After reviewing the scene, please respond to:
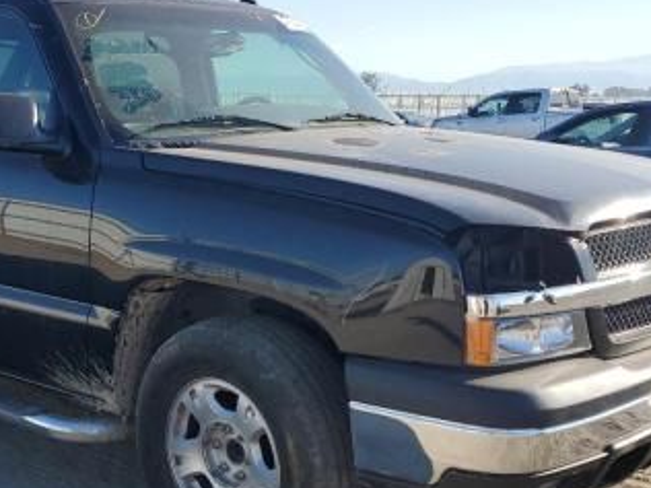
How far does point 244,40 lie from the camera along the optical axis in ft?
15.2

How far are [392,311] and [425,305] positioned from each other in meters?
0.10

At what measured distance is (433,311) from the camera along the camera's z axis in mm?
2907

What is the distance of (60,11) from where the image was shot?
397cm

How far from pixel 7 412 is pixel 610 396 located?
2.22 meters

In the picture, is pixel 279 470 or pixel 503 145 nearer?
pixel 279 470

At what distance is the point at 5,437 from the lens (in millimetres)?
4694

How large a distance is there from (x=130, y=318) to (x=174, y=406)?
0.38 meters

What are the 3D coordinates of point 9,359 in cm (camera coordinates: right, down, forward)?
(-126, 46, 397)

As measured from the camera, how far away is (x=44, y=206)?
3722 mm

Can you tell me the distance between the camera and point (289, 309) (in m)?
3.31

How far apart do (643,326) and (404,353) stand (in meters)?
0.89

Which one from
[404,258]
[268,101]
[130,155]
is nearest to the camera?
[404,258]

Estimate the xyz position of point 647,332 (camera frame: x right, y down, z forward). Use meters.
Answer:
(1.01, 0.29, 3.38)

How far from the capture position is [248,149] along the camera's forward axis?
366 cm

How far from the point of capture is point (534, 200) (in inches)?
125

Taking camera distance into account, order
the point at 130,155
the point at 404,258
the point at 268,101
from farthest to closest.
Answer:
the point at 268,101
the point at 130,155
the point at 404,258

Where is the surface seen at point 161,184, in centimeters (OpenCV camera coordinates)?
(-56, -20, 347)

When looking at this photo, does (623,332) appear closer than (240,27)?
Yes

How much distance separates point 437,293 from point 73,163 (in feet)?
4.89

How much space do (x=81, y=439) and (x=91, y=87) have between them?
1.30 meters

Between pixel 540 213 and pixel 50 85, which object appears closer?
pixel 540 213

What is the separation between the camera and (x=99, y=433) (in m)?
3.65
